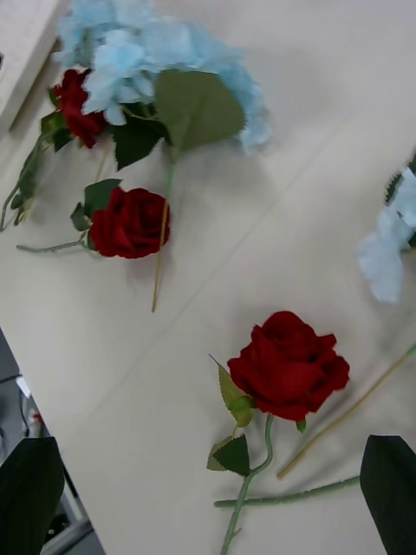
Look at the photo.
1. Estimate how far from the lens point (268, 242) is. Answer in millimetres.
I'd estimate 330 mm.
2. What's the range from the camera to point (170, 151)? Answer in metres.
About 0.405 m.
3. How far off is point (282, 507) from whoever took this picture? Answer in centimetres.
Approximately 29.7 cm.
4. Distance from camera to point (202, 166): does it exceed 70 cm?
no
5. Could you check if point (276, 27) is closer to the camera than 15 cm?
no
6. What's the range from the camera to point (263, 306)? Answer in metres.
It's 0.326 m away.
